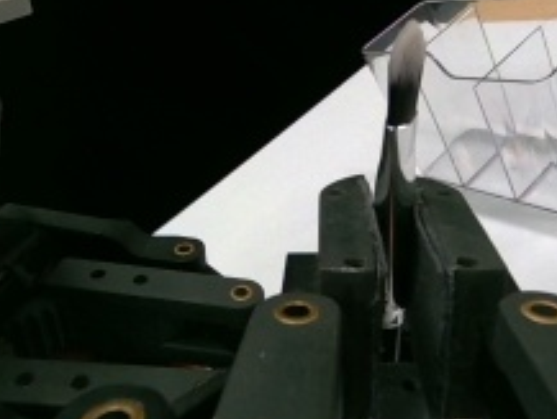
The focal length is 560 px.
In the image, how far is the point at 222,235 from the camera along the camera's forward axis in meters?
0.46

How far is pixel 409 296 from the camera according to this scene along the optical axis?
9.2 centimetres

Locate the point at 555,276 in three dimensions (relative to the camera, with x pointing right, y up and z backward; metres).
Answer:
(0.134, -0.032, -0.258)

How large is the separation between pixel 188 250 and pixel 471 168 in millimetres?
226

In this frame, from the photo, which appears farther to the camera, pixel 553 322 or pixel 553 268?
pixel 553 268

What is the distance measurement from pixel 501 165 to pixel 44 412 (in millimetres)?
258

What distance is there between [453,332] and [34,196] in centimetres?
96.5

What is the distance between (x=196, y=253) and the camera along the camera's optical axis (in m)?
0.14

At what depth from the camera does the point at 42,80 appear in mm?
917

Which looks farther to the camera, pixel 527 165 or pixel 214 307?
pixel 527 165

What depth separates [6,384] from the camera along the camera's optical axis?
11.3 centimetres

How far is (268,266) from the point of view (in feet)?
1.28

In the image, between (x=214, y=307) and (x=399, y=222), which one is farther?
(x=214, y=307)

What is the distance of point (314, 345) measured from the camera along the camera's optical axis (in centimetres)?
6.6

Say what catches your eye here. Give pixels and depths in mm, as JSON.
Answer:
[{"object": "slim brush", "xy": [404, 86], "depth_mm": 90}]

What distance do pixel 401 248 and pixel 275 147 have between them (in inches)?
17.83

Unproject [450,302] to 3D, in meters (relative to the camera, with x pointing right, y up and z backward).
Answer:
(0.024, -0.013, -0.077)

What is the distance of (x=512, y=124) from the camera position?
0.27 metres
